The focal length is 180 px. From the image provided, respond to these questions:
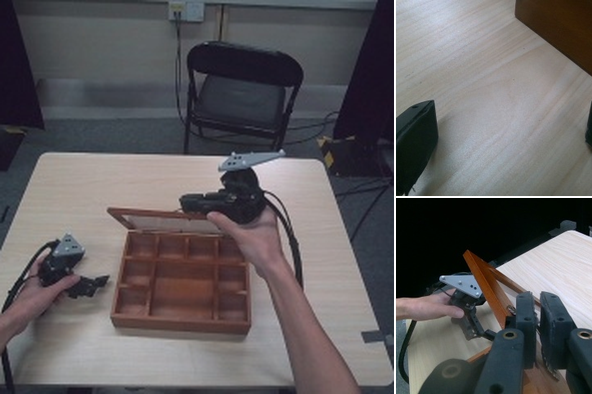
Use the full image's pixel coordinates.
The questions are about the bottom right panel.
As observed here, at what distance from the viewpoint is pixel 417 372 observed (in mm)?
397

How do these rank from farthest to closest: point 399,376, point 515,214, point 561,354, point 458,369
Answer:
point 399,376 > point 515,214 > point 561,354 > point 458,369

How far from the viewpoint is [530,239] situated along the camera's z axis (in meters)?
1.298

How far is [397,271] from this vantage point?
1.022 m

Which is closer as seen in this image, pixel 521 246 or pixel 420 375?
pixel 420 375

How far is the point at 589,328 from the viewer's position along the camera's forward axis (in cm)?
32.2

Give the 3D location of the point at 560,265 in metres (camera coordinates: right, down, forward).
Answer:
(0.187, -0.087, 0.479)

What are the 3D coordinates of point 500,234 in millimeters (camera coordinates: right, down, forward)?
(43, -402, 1163)

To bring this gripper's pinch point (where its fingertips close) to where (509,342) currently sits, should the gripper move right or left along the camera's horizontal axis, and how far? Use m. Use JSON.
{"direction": "left", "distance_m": 0.020}

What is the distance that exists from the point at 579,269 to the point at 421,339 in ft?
1.432

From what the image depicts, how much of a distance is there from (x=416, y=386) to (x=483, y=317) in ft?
0.626

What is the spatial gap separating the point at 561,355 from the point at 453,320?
399 millimetres

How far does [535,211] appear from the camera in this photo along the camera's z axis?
1.195m

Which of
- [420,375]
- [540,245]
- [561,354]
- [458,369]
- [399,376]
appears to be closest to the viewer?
[458,369]

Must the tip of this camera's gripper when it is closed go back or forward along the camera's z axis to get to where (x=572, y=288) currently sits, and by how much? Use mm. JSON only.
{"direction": "forward", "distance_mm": 298}

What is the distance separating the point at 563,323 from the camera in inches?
2.92

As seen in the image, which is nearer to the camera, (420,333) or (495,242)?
(420,333)

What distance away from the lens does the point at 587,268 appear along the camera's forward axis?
43.4 cm

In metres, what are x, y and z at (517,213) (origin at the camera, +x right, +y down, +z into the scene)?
(0.152, -0.539, 1.139)

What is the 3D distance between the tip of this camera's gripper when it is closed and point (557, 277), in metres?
0.374

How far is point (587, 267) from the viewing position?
437 millimetres

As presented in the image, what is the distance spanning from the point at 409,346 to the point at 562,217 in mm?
1401

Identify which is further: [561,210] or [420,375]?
[561,210]

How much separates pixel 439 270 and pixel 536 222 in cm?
76.0

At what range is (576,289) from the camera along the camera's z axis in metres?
0.399

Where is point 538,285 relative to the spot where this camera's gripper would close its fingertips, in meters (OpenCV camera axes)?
(0.091, -0.033, 0.345)

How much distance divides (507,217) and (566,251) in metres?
0.722
